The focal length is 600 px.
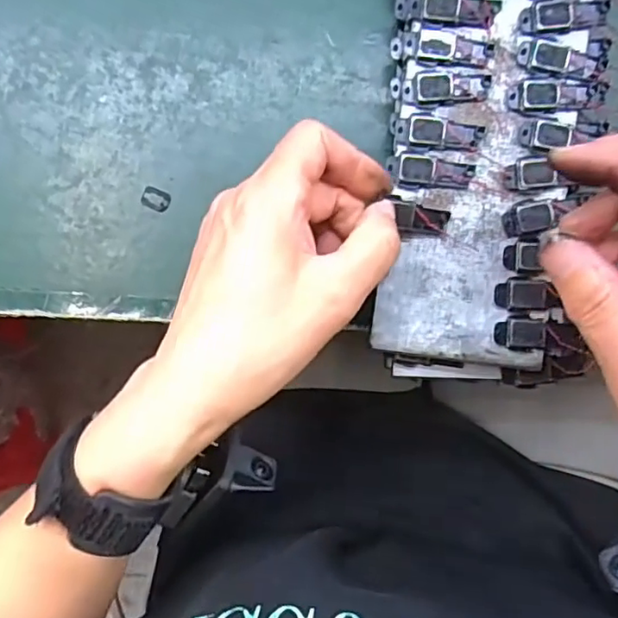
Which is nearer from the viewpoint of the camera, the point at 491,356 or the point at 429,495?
the point at 491,356

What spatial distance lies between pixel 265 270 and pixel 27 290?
0.16 meters

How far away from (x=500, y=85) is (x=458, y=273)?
0.09 meters

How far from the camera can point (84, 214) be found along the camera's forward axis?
31.2cm

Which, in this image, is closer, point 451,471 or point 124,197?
point 124,197

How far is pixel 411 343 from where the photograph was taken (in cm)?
28.2

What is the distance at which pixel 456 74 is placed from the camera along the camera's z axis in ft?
0.91

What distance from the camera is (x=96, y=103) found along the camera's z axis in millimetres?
310

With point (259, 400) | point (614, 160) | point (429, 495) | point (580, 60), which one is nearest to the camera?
point (614, 160)

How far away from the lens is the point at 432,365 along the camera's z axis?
29.4 cm

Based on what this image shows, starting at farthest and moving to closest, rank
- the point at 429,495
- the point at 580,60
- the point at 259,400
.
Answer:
the point at 429,495 → the point at 580,60 → the point at 259,400

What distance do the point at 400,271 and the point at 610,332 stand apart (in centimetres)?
10.2

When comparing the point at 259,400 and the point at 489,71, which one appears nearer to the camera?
the point at 259,400

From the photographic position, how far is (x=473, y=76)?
27.7 centimetres

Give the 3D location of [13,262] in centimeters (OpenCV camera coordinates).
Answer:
(-15.5, -2.4, 31.4)

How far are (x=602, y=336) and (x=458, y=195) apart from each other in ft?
0.34

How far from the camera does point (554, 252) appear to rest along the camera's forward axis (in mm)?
212

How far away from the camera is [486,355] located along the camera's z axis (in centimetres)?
28.1

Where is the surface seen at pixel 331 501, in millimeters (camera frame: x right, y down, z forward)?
(14, 115, 358)

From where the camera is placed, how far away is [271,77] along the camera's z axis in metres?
0.31

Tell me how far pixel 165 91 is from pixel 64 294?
11.8 cm

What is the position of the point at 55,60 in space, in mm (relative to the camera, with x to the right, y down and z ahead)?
(-131, -128, 310)

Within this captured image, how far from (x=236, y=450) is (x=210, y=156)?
0.487 ft
